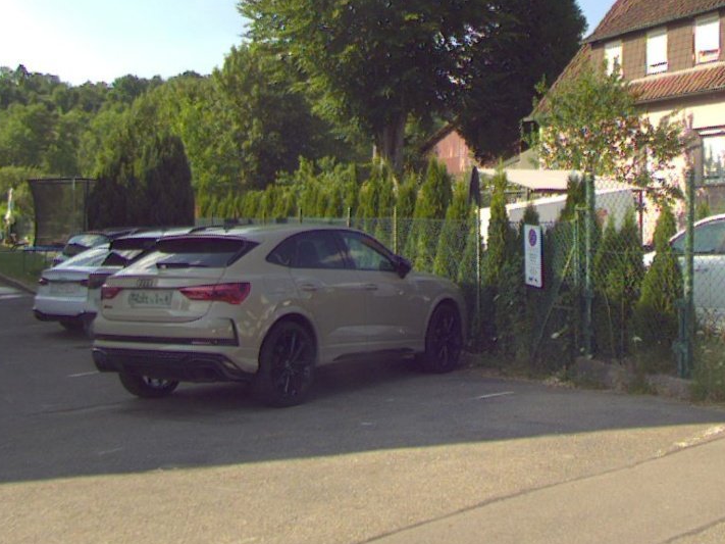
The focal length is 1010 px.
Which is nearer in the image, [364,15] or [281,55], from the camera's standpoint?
[364,15]

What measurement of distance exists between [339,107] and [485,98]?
20.7 ft

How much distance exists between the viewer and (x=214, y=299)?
821 centimetres

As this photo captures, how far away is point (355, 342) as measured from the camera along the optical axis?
30.9 feet

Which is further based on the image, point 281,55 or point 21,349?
point 281,55

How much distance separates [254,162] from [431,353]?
5988cm

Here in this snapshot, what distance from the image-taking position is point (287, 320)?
28.3ft

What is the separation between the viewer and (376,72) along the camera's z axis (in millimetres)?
38354

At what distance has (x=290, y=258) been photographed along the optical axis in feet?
29.3

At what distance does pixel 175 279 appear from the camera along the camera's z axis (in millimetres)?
8353

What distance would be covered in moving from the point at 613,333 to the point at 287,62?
36.3 meters

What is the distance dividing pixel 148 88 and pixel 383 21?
35.1 meters

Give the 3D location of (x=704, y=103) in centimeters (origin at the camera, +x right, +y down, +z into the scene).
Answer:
(804, -383, 2383)

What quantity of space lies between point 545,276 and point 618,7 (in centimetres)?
2307

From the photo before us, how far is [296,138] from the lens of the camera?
77.6 meters

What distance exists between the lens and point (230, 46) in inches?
2794

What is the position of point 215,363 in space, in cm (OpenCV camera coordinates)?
(-118, 70, 816)

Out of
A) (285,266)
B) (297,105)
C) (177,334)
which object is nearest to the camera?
(177,334)

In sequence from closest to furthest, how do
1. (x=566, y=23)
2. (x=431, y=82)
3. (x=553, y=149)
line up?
(x=553, y=149) → (x=431, y=82) → (x=566, y=23)

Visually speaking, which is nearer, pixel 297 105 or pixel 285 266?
pixel 285 266

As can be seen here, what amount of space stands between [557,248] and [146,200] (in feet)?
42.0

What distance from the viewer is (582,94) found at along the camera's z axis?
890 inches

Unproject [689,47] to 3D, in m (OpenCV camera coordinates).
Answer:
(8.01, -5.29, 24.67)
